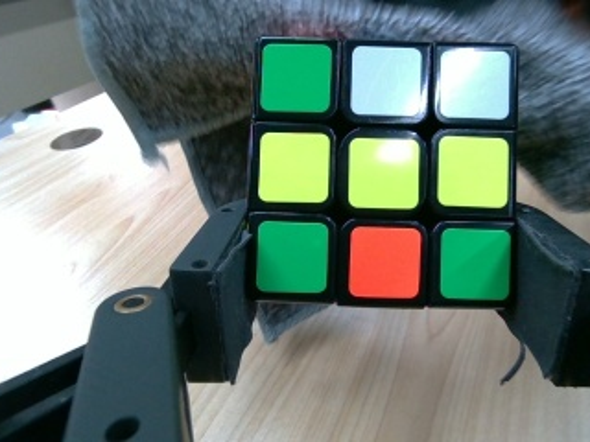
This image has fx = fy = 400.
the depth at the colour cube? 0.088 m.
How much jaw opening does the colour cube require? 0.058 m.
